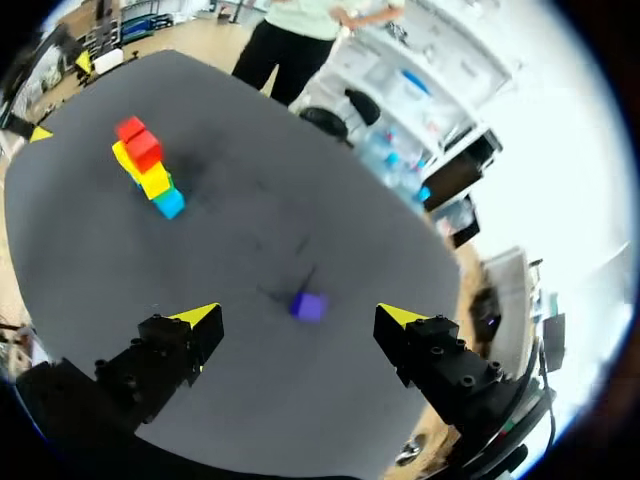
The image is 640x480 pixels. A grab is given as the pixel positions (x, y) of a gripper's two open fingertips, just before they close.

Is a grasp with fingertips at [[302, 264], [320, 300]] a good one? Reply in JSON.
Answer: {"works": false, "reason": "finger_hits_object"}

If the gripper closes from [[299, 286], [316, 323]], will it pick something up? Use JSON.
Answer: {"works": true}

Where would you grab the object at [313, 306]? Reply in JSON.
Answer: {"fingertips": [[277, 298], [328, 318]]}

